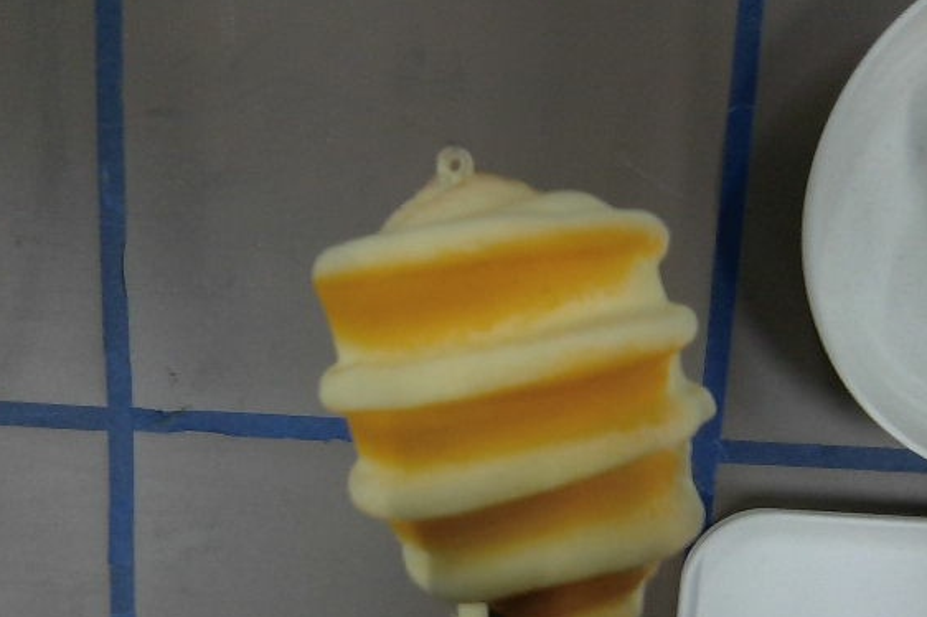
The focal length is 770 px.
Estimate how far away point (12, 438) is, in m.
0.31
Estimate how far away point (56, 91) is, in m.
0.28
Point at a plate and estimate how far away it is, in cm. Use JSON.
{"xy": [908, 205], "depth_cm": 29.4}
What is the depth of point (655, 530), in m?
0.12
